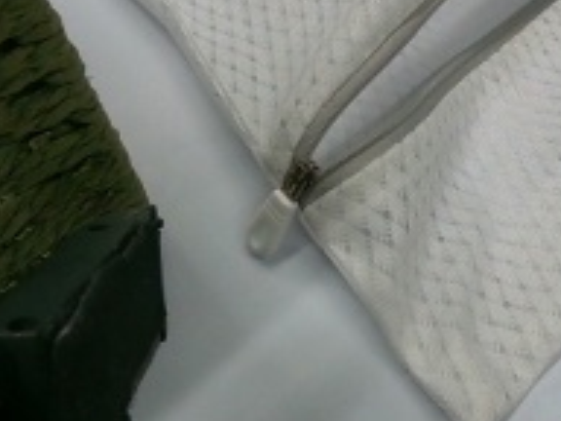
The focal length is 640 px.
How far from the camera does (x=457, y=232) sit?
0.18 meters

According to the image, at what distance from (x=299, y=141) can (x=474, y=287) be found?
64 millimetres

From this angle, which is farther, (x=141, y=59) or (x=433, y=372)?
(x=141, y=59)

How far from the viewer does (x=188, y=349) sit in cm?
17.4

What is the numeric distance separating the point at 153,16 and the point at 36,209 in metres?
0.11

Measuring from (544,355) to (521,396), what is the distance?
1.3cm

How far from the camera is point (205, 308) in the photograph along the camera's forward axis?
0.589ft

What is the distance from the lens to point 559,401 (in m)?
0.16

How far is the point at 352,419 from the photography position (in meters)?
0.16

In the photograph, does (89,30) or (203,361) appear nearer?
(203,361)

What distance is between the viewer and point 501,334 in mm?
167

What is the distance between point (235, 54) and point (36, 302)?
15.1 cm

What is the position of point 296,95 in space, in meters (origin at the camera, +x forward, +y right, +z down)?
(0.182, 0.005, -0.033)

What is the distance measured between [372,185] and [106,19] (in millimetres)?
115

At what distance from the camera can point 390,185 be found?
0.19 m

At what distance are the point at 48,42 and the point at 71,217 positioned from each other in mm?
52

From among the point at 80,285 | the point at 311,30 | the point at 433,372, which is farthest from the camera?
the point at 311,30

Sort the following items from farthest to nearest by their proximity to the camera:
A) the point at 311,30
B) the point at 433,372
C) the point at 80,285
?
the point at 311,30 > the point at 433,372 > the point at 80,285

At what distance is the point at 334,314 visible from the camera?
0.18 metres

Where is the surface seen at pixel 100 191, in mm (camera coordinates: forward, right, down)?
(154, -42, -5)

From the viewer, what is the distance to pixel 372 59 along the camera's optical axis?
0.18 metres

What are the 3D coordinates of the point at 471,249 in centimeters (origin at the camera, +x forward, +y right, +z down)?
(17.7, 5.5, 1.1)
